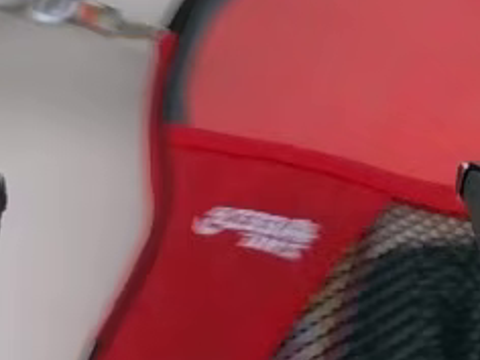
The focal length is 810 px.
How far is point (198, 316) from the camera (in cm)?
24.0
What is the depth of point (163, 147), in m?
0.29
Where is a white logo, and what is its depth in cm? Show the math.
Location: (273, 234)
Edge pixels: (194, 221), (312, 242)
Size in the image = √((312 − 194)² + (242 − 221)²) = 120 px
Physical size ≈ 3.8 cm
Depth = focal length × physical size ÷ size in the image = 810 × 3.8 ÷ 120 = 25.6 cm
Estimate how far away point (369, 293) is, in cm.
23.8
